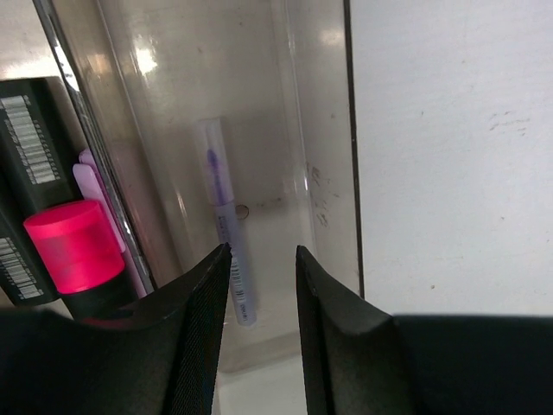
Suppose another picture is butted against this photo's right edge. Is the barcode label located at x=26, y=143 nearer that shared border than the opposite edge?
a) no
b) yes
a)
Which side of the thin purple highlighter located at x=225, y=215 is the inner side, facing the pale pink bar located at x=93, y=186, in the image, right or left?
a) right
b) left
b)
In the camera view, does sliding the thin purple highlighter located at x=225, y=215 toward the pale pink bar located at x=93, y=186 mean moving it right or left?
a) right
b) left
b)
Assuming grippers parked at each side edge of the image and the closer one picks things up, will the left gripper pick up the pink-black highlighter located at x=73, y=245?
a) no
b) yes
b)
